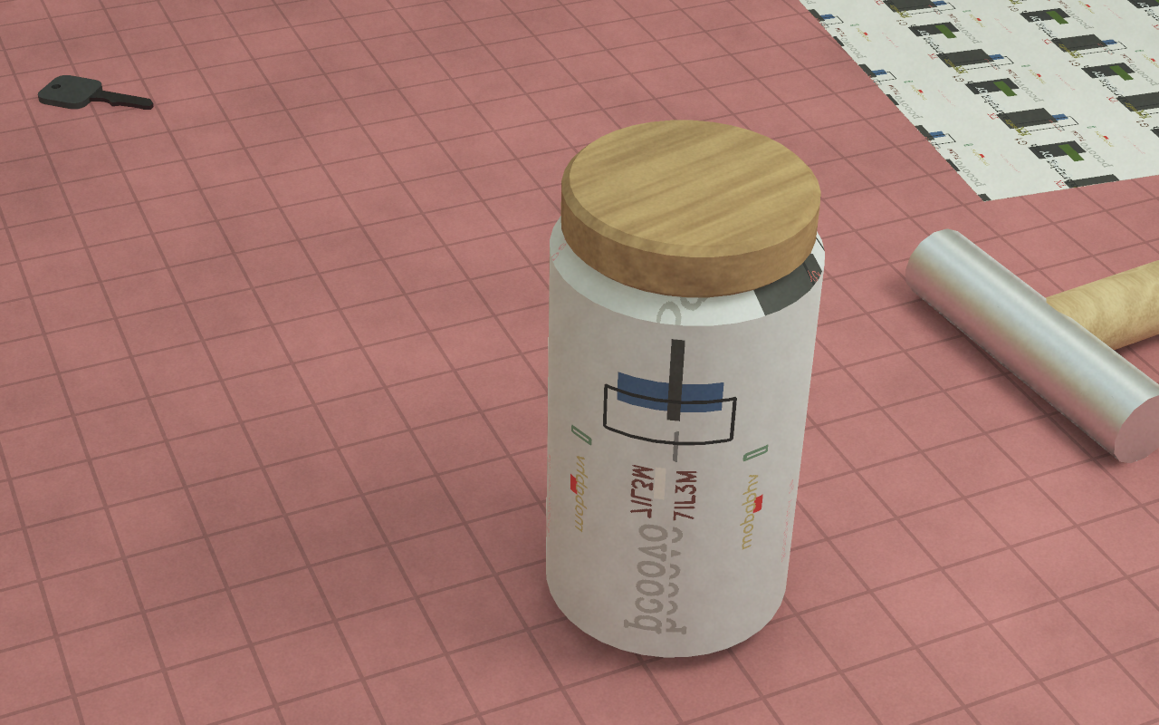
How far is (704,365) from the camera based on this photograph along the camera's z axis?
0.446 m

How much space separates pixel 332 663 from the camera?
510 mm

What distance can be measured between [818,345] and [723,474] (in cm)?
17.9

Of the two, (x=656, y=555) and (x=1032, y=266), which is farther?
(x=1032, y=266)

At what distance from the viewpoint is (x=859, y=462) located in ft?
1.924

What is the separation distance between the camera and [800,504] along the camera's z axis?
0.569 m

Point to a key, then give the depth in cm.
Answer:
(85, 93), 77.0 cm

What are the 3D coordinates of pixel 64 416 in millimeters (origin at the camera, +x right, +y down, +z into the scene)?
(-170, 18, 598)

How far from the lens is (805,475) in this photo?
22.87 inches

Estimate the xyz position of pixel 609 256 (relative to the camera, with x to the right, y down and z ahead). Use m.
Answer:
(0.007, -0.026, 0.439)

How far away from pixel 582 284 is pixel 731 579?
9.9 cm

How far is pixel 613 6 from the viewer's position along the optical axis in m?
0.855

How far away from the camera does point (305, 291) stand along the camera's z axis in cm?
65.9

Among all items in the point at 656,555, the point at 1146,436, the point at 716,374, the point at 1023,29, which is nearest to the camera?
the point at 716,374

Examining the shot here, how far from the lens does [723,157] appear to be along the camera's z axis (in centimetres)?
46.5

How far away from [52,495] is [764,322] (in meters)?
0.248

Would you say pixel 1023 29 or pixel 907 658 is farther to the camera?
pixel 1023 29

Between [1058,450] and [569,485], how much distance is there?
0.626 ft
